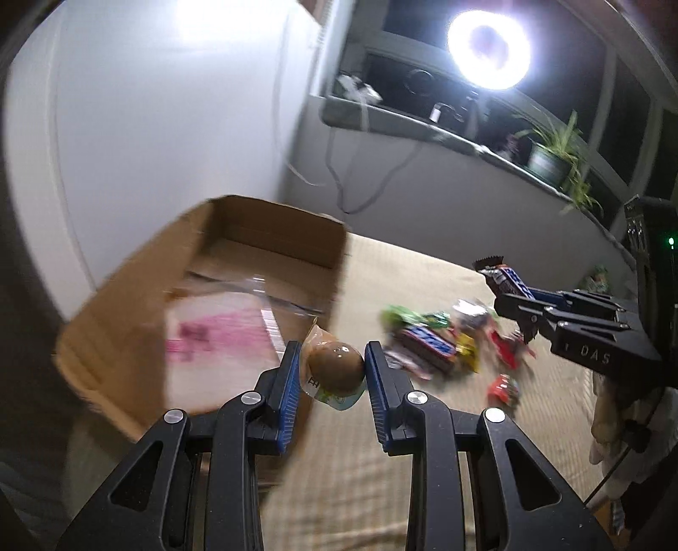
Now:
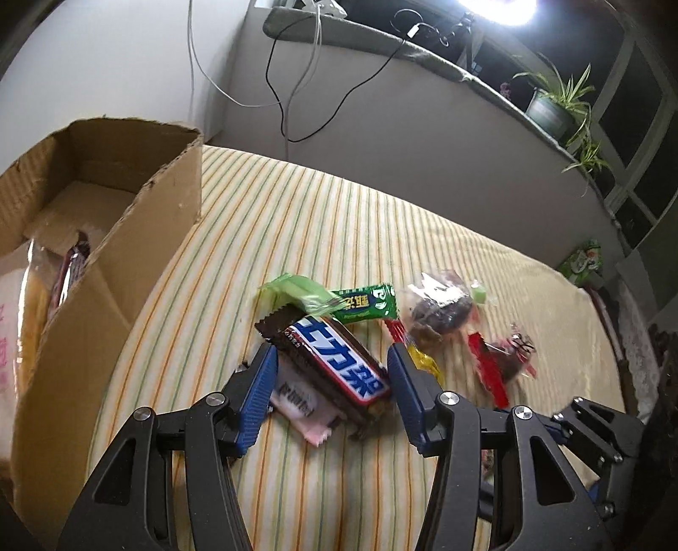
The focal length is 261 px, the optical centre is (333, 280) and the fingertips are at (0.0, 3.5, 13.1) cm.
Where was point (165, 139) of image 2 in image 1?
[313, 224]
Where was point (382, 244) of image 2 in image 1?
[437, 289]
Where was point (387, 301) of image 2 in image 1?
[444, 320]
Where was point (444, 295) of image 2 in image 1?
[472, 310]
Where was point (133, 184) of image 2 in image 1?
[278, 248]
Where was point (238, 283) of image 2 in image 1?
[366, 309]
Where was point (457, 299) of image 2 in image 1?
[482, 313]
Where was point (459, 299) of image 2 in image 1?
[483, 313]
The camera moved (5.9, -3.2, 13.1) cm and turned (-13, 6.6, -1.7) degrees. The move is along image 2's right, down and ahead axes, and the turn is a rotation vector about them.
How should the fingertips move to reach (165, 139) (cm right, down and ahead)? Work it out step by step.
In image 1: (313, 224)
Lens distortion: too large to triangulate
Depth by eye ~ 12.2 cm
Right of the camera ~ -10.7 cm
Down from the camera ~ -9.0 cm
From the fingertips = (right, down, depth) - fingertips = (-10.7, -9.0, 12.2) - (0.0, 3.5, 13.1) = (-10.7, -12.5, -0.9) cm
Is that point where the fingertips would close? no
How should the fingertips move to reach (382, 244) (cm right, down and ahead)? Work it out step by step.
In image 1: (437, 289)
Lens distortion: too large to triangulate
Depth by eye ~ 20.3 cm
Right of the camera = (x - centre x) * depth / focal length = (382 - 333) * 20.3 / 261 = 3.8 cm
Down from the camera = (y - centre y) * depth / focal length = (244 - 280) * 20.3 / 261 = -2.8 cm
From the fingertips = (right, down, depth) - fingertips = (3.8, -2.8, 20.3) - (0.0, 3.5, 13.1) = (3.8, -6.3, 7.2) cm
Is that point where the fingertips would close? no
